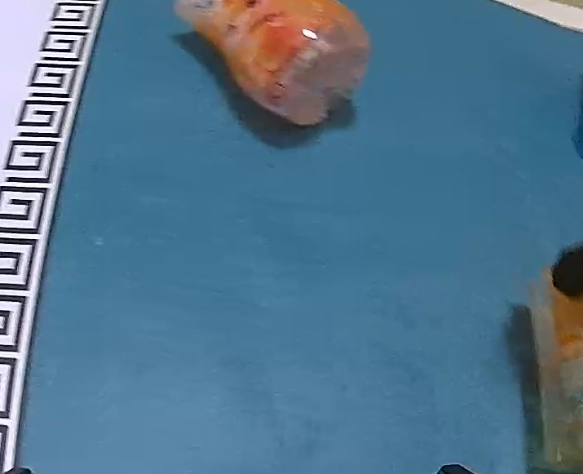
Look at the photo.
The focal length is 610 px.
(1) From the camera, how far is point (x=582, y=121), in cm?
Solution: ~34.1 centimeters
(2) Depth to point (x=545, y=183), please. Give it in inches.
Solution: ~12.3 inches
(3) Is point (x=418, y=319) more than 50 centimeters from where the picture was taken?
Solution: nope
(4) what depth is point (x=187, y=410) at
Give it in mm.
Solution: ~207 millimeters
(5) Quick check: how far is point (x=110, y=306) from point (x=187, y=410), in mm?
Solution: ~49 millimeters
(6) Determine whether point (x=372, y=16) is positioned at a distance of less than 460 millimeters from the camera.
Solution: yep
